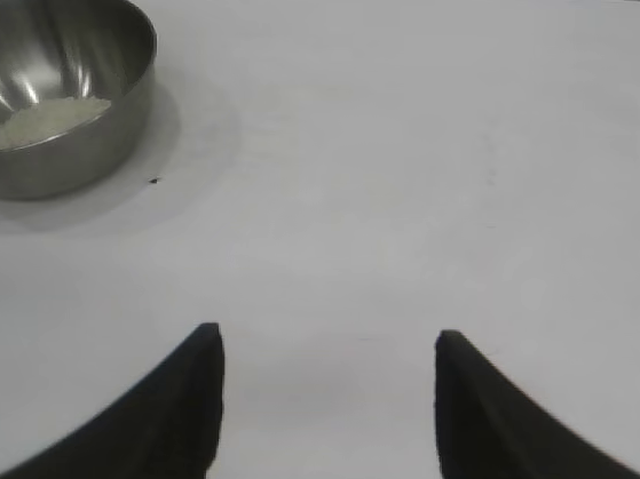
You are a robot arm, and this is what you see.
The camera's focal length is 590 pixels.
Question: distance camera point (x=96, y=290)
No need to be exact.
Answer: The range from the camera to point (x=96, y=290) is 37 cm.

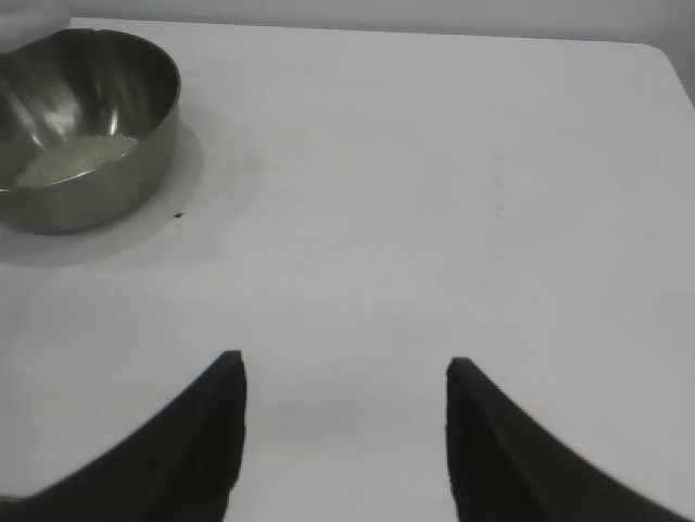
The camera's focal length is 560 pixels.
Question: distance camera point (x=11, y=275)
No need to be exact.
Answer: The range from the camera to point (x=11, y=275) is 40 cm.

